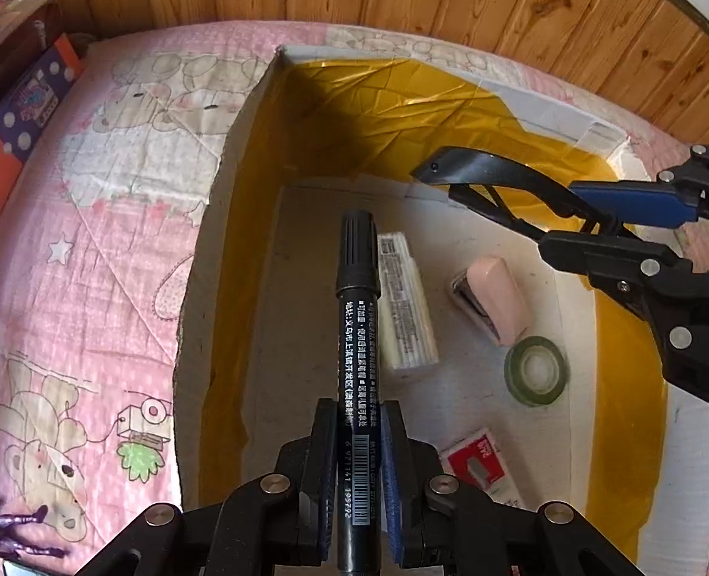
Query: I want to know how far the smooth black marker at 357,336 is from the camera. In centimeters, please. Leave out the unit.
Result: 12.2
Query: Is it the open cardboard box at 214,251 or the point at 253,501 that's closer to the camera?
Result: point at 253,501
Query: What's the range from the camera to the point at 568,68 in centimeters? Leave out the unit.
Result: 40.7
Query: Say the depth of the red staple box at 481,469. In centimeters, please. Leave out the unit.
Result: 19.3
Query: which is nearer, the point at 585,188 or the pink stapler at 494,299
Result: point at 585,188
